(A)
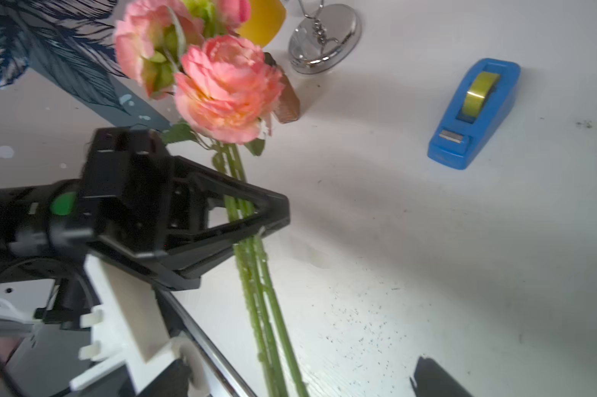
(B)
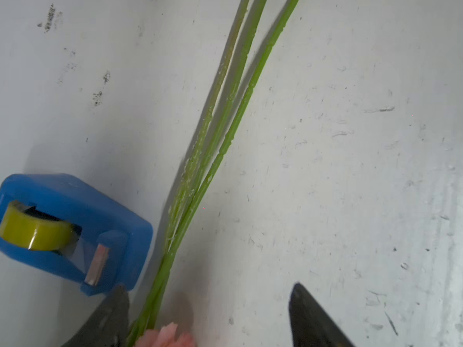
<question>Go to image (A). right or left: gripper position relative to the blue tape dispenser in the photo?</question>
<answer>left</answer>
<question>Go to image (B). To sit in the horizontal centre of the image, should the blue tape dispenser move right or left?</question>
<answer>right</answer>
